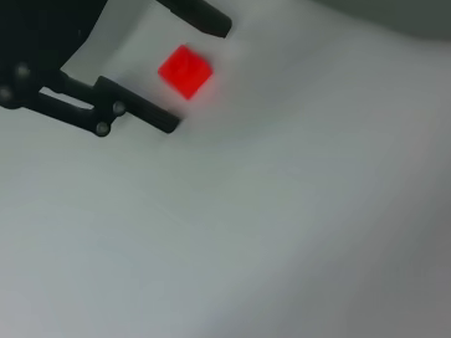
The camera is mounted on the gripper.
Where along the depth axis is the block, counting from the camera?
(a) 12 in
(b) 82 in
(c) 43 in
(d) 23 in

a

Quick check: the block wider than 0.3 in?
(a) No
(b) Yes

b

